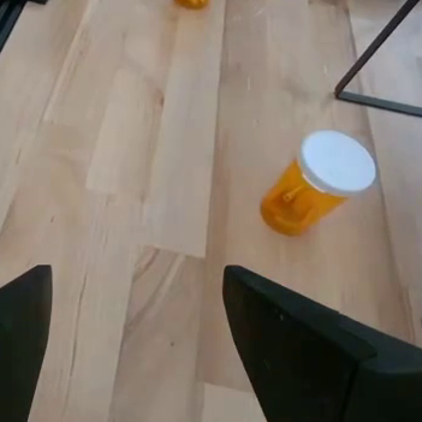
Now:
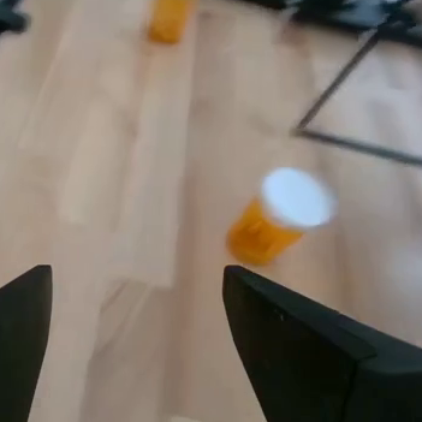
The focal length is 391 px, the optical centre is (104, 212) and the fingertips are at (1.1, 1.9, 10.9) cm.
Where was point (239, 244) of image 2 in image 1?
[274, 213]
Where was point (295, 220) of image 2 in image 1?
[333, 186]
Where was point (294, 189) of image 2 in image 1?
[333, 153]
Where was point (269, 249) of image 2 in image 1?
[305, 218]
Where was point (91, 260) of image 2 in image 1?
[121, 231]
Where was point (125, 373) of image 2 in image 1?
[159, 341]
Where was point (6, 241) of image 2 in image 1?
[36, 213]
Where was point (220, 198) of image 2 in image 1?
[253, 165]
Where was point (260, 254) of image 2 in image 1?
[295, 223]
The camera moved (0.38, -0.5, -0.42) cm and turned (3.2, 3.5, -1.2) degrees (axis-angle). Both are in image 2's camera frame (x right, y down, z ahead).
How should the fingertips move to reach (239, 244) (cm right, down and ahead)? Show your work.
In image 1: (274, 213)
Lens distortion: small
With the camera's turn undone = (274, 213) rotated by (-3.2, -3.5, 1.2) degrees = (246, 238)
Shift in x = 246 - 239 = 7 px, too small to triangulate
Depth by eye ~ 28.5 cm
Right of the camera = (x - centre x) * depth / focal length = (239 - 104) * 28.5 / 391 = 9.8 cm
Down from the camera = (y - centre y) * depth / focal length = (244 - 212) * 28.5 / 391 = 2.3 cm
From the fingertips = (right, down, depth) - fingertips = (9.8, 2.3, 28.5) - (1.1, 1.9, 10.9) = (8.7, 0.4, 17.6) cm
Between the fingers? no
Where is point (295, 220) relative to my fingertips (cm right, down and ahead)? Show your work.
In image 1: (333, 186)
Lens distortion: small
With the camera's turn undone = (333, 186) rotated by (-3.2, -3.5, 1.2) degrees = (302, 213)
Shift in x = 302 - 295 = 7 px, too small to triangulate
Depth by eye ~ 23.3 cm
Right of the camera = (x - centre x) * depth / focal length = (295 - 104) * 23.3 / 391 = 11.4 cm
Down from the camera = (y - centre y) * depth / focal length = (220 - 212) * 23.3 / 391 = 0.5 cm
From the fingertips = (right, down, depth) - fingertips = (11.4, 0.5, 23.3) - (1.1, 1.9, 10.9) = (10.3, -1.4, 12.4) cm
Between the fingers? no
